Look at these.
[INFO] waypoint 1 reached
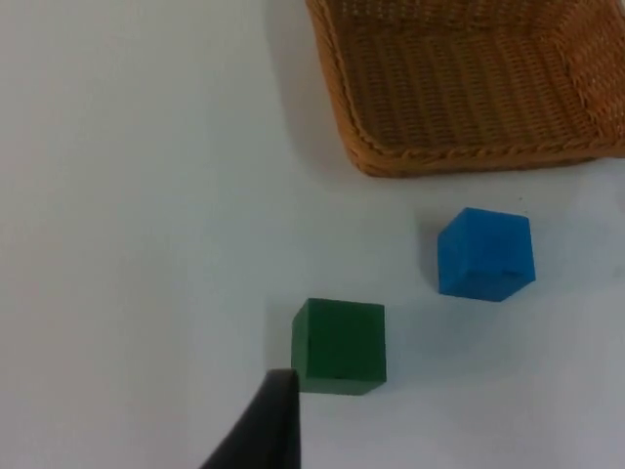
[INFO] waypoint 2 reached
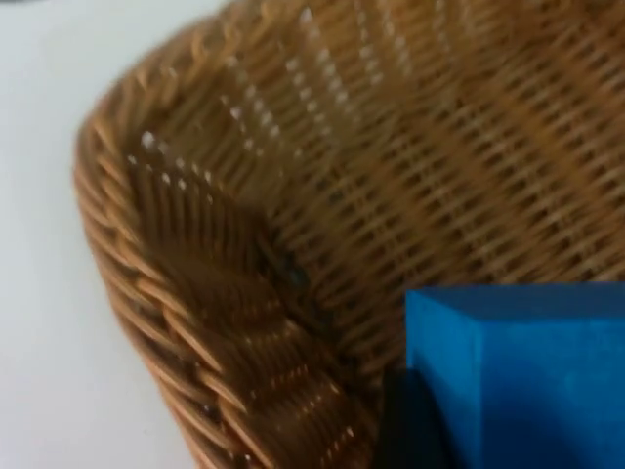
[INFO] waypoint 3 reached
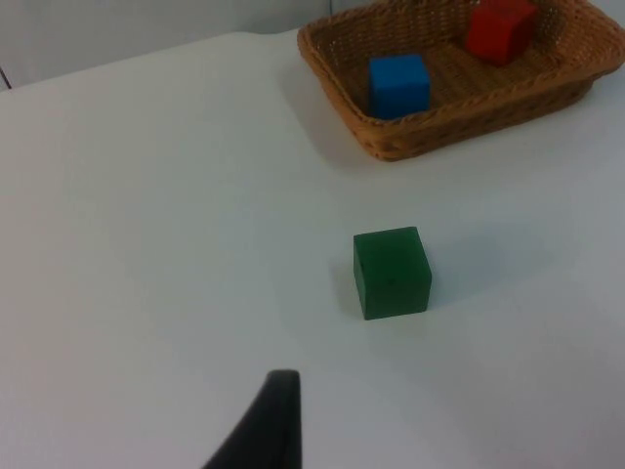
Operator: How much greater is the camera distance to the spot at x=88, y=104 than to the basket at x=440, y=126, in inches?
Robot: Depth difference is 5.3in.
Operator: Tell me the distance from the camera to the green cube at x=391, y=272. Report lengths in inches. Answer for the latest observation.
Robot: Maybe 17.0in.
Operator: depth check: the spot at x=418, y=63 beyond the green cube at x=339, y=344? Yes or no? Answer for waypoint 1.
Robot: Yes.
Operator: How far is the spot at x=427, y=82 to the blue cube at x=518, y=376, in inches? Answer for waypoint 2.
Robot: Looks like 5.0in.
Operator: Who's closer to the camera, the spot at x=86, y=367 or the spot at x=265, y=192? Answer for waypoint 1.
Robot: The spot at x=86, y=367, I think.
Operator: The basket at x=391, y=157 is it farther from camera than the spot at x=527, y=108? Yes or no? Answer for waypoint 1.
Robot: No.
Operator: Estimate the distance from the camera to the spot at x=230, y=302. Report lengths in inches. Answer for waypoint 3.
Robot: It's 18.9in away.
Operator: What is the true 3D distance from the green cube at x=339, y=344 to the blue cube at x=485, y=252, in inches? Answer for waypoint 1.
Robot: About 5.0in.
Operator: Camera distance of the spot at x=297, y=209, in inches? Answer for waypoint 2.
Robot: Somewhere near 7.5in.
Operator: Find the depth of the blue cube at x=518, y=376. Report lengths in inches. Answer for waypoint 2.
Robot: I'd say 3.3in.
